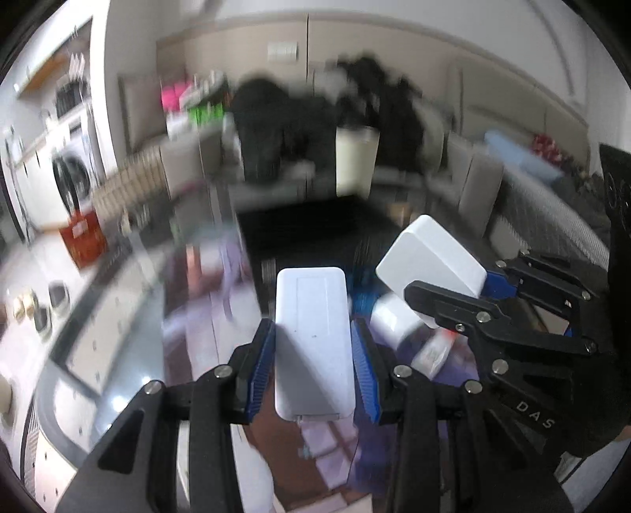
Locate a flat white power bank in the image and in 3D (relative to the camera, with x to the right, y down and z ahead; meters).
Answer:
(314, 343), at (0.000, 0.041, 0.117)

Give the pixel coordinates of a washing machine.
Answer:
(71, 177)

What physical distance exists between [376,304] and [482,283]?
0.415ft

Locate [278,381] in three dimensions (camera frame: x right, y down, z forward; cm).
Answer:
(-1.7, 5.8, 10.8)

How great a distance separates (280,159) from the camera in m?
0.834

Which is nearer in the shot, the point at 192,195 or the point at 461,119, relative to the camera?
the point at 192,195

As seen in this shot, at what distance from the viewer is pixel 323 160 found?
84.7cm

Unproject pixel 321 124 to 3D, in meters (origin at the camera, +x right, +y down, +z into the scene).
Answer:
(0.032, -0.570, 0.883)

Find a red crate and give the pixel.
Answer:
[83,238]

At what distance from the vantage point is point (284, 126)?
35.14 inches

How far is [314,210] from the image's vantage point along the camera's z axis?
1.085 feet

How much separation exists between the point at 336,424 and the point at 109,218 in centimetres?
126.1

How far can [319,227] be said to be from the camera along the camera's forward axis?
0.352 metres

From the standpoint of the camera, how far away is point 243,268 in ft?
1.016

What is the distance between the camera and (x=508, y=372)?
0.066 metres

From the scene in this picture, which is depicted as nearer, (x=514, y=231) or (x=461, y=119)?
(x=514, y=231)

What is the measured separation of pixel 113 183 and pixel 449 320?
1207 millimetres

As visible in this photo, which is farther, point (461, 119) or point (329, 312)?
point (461, 119)

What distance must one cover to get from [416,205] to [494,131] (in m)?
1.277

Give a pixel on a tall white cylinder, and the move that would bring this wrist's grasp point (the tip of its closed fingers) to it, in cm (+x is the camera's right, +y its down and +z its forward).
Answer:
(355, 161), offset (7.9, -22.6, 29.7)

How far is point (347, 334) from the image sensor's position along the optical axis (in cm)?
12.0
